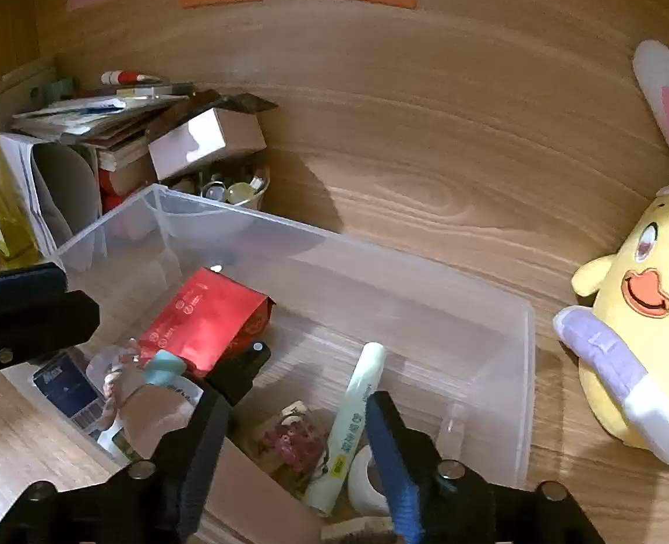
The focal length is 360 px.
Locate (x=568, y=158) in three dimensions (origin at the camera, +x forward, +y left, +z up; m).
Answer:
(0.228, -0.184, 0.092)

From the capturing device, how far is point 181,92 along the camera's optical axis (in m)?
0.29

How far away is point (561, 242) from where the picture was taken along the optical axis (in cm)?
26.6

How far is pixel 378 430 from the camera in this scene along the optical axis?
0.10 meters

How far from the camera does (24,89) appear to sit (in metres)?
0.26

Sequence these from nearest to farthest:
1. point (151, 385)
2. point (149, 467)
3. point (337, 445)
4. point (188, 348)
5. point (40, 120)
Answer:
1. point (149, 467)
2. point (151, 385)
3. point (337, 445)
4. point (188, 348)
5. point (40, 120)

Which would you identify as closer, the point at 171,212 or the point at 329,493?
the point at 329,493

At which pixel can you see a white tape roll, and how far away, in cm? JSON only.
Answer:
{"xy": [367, 481], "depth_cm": 13.8}

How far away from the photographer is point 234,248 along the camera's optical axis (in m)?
0.23

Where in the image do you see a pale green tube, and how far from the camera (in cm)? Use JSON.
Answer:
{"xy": [354, 415], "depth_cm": 17.0}

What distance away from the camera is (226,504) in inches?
4.62

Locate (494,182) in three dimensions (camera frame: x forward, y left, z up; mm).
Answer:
(264, -129, 74)

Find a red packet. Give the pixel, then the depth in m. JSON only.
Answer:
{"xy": [206, 322], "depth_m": 0.202}

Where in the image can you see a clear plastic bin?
[502,368]

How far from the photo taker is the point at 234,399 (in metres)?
0.16

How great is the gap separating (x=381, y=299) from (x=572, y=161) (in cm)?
19.3

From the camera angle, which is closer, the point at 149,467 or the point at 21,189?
the point at 149,467

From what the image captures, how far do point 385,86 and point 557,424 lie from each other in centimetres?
27.3

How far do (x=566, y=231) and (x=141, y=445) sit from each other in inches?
12.92

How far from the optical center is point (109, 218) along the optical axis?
19.6 centimetres

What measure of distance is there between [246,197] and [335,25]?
15.7cm
